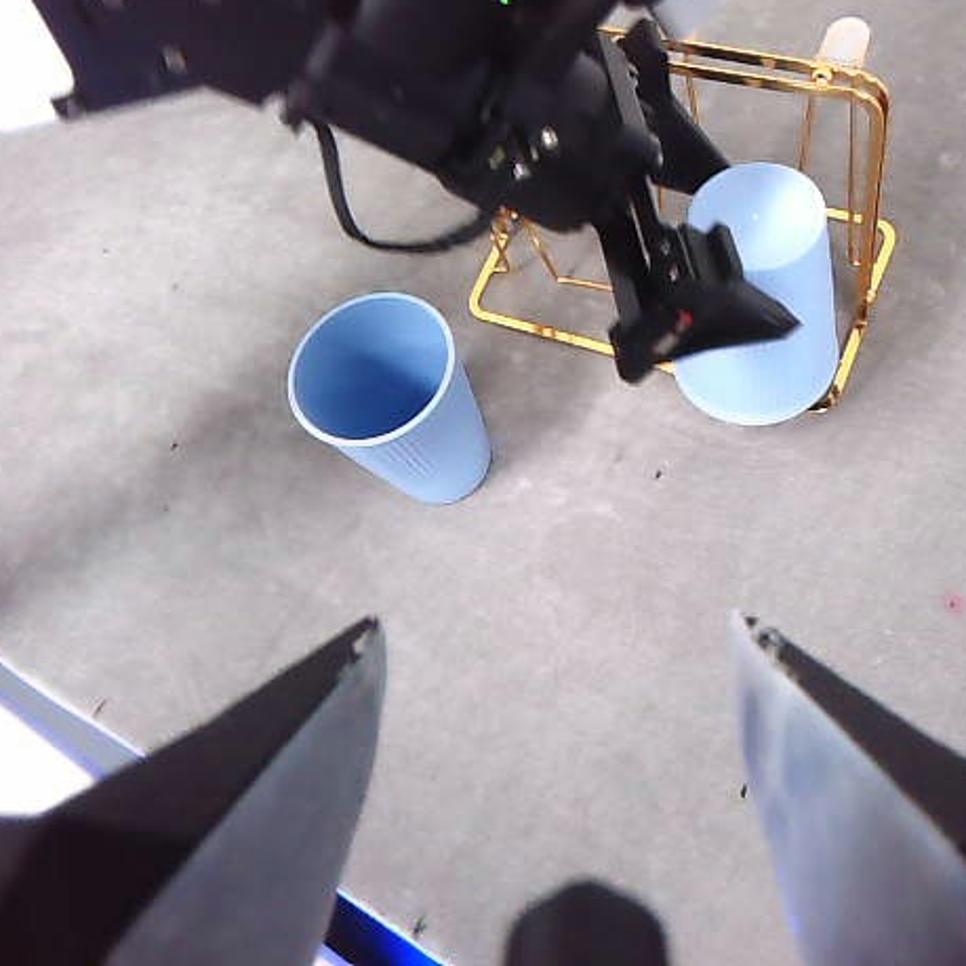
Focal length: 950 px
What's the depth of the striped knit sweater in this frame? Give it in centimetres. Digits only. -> no striped knit sweater in view
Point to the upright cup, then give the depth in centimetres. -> x=388, y=394, 51.9 cm
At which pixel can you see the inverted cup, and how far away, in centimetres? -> x=796, y=363, 42.9 cm
